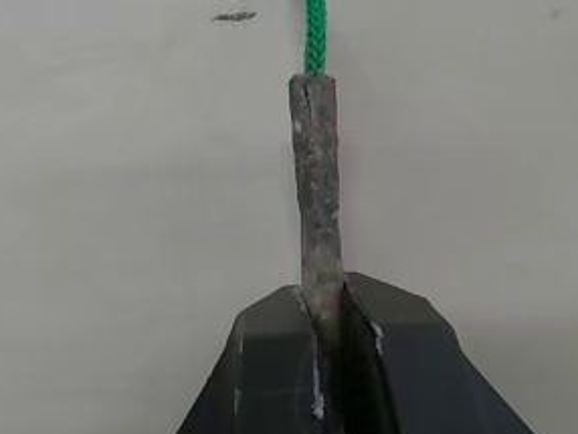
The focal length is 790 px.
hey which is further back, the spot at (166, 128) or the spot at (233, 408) the spot at (166, 128)
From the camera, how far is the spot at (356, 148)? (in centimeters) 10.8cm
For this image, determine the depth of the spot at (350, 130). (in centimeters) 10.9cm
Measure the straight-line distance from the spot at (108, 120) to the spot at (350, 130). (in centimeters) 3.3cm
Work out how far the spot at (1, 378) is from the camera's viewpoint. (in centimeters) 9.7cm
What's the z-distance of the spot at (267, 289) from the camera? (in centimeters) 10.1cm
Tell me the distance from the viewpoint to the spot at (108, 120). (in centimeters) 10.9cm
